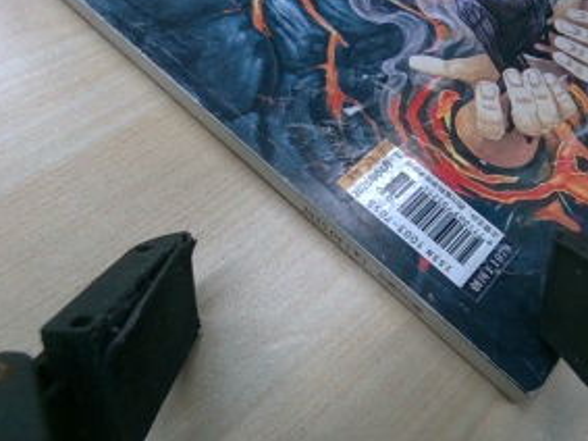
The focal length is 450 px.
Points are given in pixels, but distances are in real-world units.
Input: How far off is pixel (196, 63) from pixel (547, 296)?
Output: Roughly 10.7 centimeters.
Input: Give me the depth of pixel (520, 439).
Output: Roughly 9.2 centimeters.
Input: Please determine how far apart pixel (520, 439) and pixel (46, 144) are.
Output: Roughly 13.7 centimeters.
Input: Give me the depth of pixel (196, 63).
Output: Roughly 13.0 centimeters.
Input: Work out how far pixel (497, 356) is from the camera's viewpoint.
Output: Roughly 9.3 centimeters.
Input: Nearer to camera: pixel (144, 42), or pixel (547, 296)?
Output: Pixel (547, 296).
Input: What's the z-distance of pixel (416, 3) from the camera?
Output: Roughly 14.6 centimeters.
